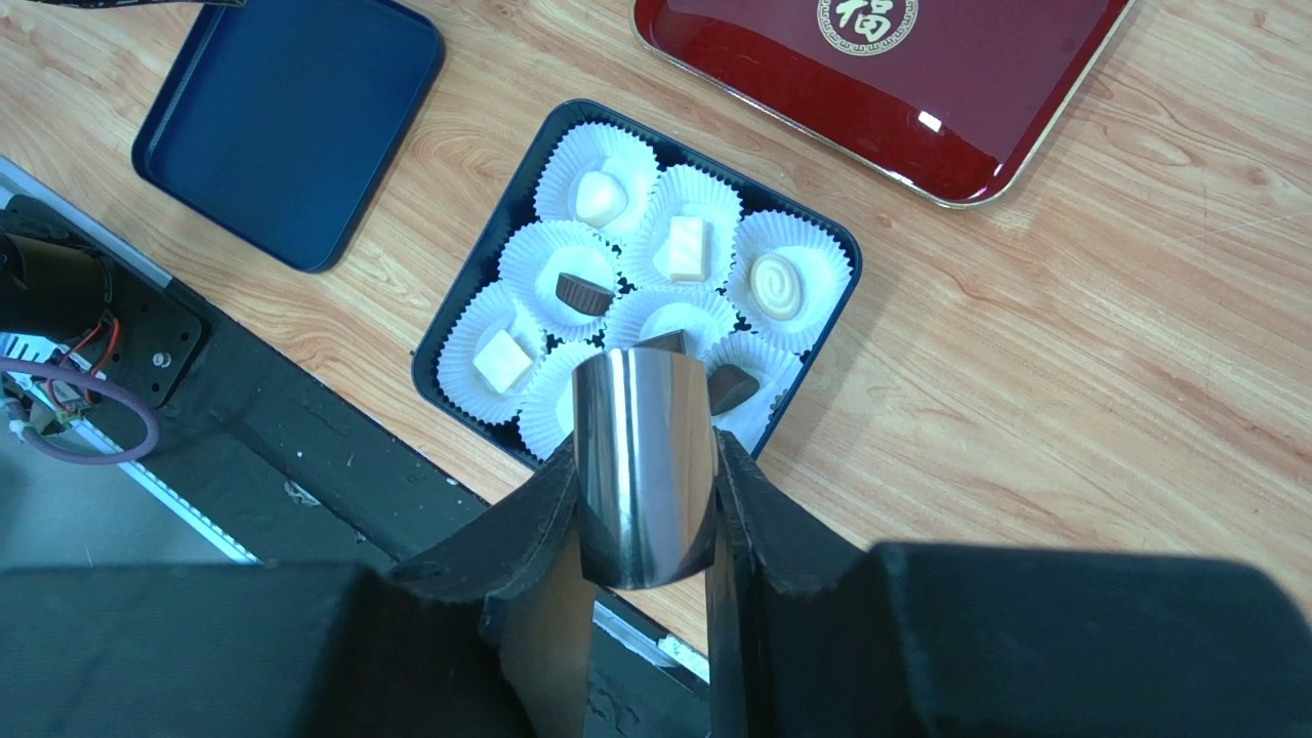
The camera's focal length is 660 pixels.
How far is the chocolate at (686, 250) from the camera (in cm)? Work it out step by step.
Actual size: about 3.5 cm
Opposite edges: (686, 217), (686, 280)
Size in pixels = 280 - 217 = 63 px
Distance = focal length * actual size / size in pixels = 660 * 3.5 / 63 = 36.7 cm
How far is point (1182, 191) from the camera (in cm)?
34.0
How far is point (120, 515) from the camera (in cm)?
45.2
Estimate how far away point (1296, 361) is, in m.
0.33
